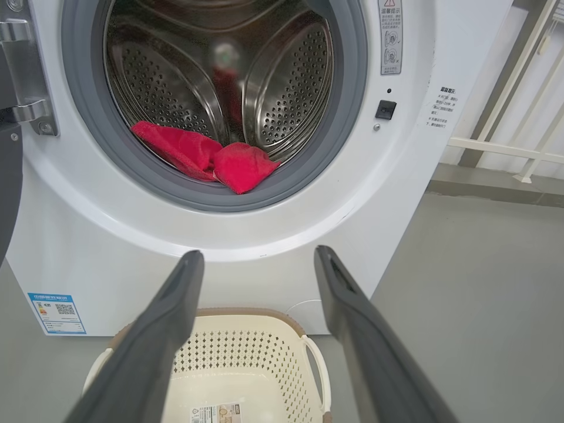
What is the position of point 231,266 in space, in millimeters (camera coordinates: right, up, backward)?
(-75, -81, -423)

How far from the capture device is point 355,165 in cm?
37.6

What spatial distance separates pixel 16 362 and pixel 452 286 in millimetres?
931

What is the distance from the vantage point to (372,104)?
332 millimetres

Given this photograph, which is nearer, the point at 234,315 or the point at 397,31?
the point at 397,31

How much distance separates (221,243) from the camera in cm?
41.5

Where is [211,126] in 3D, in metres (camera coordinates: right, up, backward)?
(-0.150, 0.181, -0.598)

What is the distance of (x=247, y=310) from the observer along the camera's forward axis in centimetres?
44.7

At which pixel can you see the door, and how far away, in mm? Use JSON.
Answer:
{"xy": [0, 212], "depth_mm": 240}

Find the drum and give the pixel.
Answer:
(291, 87)

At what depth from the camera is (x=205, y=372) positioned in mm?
480

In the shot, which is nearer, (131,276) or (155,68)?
(131,276)

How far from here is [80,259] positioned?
37.1cm

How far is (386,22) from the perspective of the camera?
0.930 ft

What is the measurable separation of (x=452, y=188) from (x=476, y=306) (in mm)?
624

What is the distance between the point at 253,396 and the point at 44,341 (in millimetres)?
377

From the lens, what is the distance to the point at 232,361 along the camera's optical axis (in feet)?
1.605

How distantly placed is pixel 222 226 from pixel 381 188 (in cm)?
22.0

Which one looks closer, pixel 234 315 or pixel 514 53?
pixel 234 315
